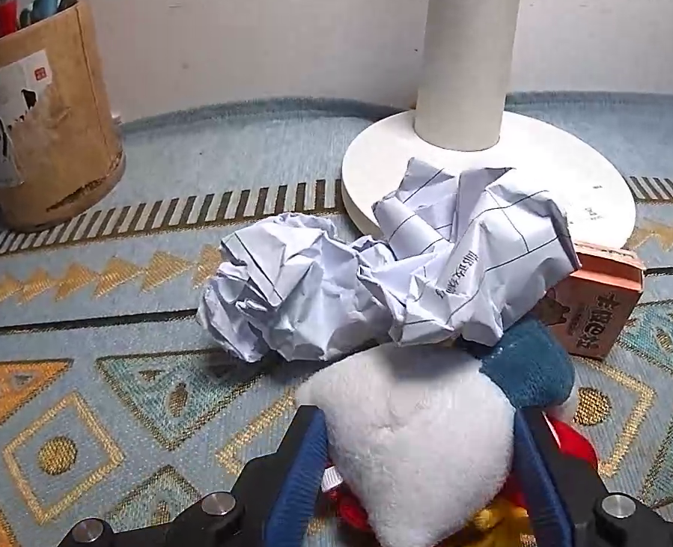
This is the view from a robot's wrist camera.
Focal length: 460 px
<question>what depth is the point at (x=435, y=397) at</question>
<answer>11.0 cm</answer>
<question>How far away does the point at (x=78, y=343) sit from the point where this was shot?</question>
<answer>18.0 cm</answer>
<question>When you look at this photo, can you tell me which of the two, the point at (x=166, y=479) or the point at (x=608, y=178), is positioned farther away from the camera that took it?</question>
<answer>the point at (x=608, y=178)</answer>
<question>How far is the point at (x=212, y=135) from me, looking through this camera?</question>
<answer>29.8 cm</answer>
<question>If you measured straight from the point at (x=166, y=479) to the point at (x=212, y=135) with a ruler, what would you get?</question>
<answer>22.9 cm</answer>
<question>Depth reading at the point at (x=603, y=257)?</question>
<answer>13.5 cm</answer>
